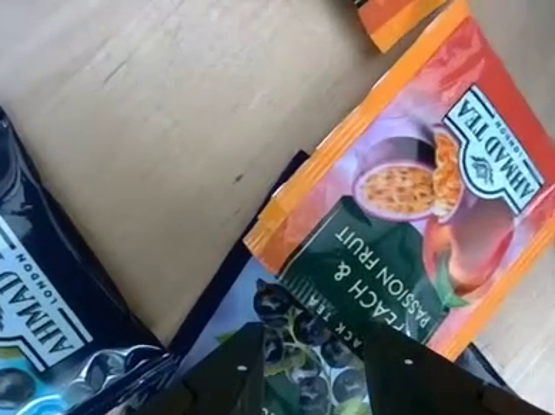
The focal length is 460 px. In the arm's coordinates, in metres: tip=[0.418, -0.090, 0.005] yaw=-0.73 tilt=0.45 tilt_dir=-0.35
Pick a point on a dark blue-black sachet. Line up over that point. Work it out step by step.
Dark blue-black sachet: pixel (288, 355)
Spot straight below the gripper: (301, 343)
Gap right in the image ≈ -0.003 m
Gap up in the image ≈ -0.003 m
Image right, in the arm's axes = (cos(yaw), sin(yaw)) = (cos(-0.73), sin(-0.73)) = (0.745, -0.667)
Image up, in the arm's axes = (-sin(yaw), cos(yaw)) = (0.667, 0.745)
Move = gap right * image right + gap up * image up = -0.003 * (0.745, -0.667) + (-0.003) * (0.667, 0.745) = (-0.004, 0.000) m
Target = tip + move = (0.418, -0.090) + (-0.004, 0.000) = (0.414, -0.090) m
Length of the move = sqrt((-0.004)^2 + 0.000^2) = 0.004 m
Already lined up (within 0.02 m)? 0.004 < 0.02, so yes
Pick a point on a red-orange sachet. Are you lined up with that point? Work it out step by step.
Red-orange sachet: pixel (424, 214)
Spot straight below the gripper: (301, 343)
Gap right in the image ≈ 0.030 m
Gap up in the image ≈ 0.029 m
Image right, in the arm's axes = (cos(yaw), sin(yaw)) = (cos(-0.73), sin(-0.73)) = (0.745, -0.667)
Image up, in the arm's axes = (-sin(yaw), cos(yaw)) = (0.667, 0.745)
Move = gap right * image right + gap up * image up = 0.030 * (0.745, -0.667) + 0.029 * (0.667, 0.745) = (0.042, 0.002) m
Target = tip + move = (0.418, -0.090) + (0.042, 0.002) = (0.460, -0.088) m
Length of the move = sqrt(0.042^2 + 0.002^2) = 0.042 m
Lined up (within 0.02 m)? 0.042 >= 0.02, so no
